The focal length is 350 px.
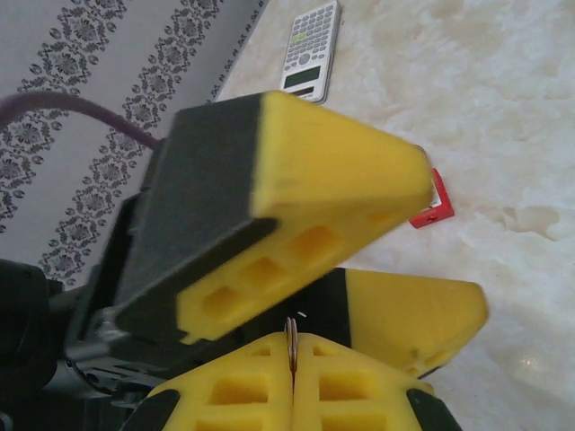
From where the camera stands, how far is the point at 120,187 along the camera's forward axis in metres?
0.641

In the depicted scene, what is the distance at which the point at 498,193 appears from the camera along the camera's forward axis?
1.023 feet

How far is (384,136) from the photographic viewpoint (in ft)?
0.247

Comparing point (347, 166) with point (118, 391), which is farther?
point (118, 391)

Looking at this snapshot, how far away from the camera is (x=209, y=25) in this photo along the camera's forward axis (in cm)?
66.9

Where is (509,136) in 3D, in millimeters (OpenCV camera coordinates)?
(204, -77, 322)

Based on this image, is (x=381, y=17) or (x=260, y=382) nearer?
(x=260, y=382)

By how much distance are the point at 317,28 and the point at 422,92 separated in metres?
0.211

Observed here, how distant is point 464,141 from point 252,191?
13.45 inches

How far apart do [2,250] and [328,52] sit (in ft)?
1.875

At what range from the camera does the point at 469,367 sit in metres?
0.281

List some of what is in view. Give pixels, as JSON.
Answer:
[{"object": "thin metal ring", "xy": [290, 337]}]

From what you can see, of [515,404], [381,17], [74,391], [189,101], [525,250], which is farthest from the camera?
[189,101]

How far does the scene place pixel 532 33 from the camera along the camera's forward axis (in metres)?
0.341

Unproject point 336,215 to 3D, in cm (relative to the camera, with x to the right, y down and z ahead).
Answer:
(0.9, -0.1, 6.7)

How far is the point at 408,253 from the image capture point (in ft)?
1.115

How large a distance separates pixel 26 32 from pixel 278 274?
2.006 feet

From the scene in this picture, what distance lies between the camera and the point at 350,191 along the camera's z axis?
0.218 feet
